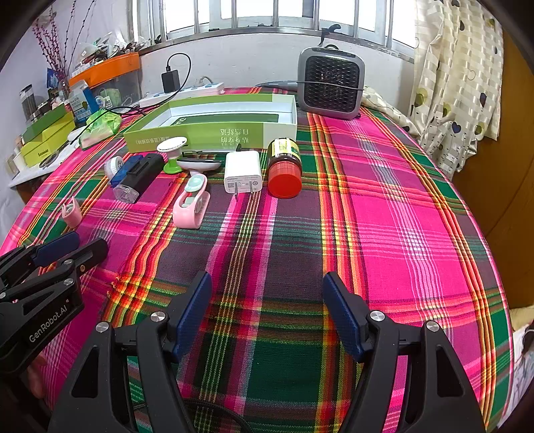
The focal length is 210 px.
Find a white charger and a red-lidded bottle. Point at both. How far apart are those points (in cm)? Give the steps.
White charger: at (242, 167), depth ≈ 17.2 cm
Red-lidded bottle: at (284, 164), depth ≈ 15.9 cm
Gap in the image plane ≈ 3.5 cm
Depth gap = 17.2 - 15.9 = 1.3 cm
Straight-line distance = √(gap in the image plane² + depth gap²) = √(3.5² + 1.3²) = 3.7 cm
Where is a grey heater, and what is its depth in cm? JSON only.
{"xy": [330, 75], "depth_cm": 26.3}
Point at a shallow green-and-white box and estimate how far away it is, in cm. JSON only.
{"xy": [225, 130], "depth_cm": 21.5}
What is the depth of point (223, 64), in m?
0.547
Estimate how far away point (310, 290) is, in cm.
11.8
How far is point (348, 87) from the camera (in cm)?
26.6
